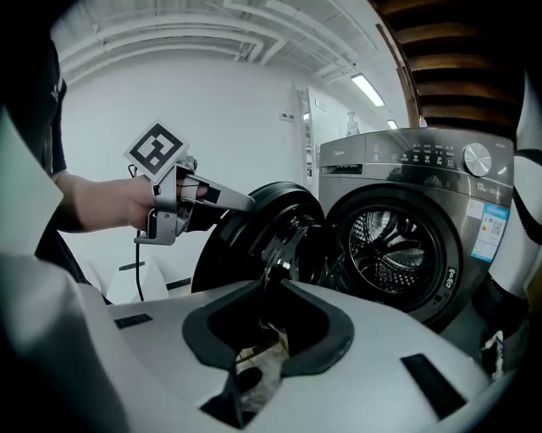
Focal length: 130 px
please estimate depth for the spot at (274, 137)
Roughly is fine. It's about 137 centimeters away.
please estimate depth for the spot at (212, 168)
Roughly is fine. It's about 115 centimeters away.
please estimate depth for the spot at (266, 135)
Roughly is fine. It's about 132 centimeters away.
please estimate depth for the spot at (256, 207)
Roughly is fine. It's about 21 centimeters away.
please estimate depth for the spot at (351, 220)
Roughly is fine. It's about 40 centimeters away.
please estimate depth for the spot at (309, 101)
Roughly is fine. It's about 133 centimeters away.
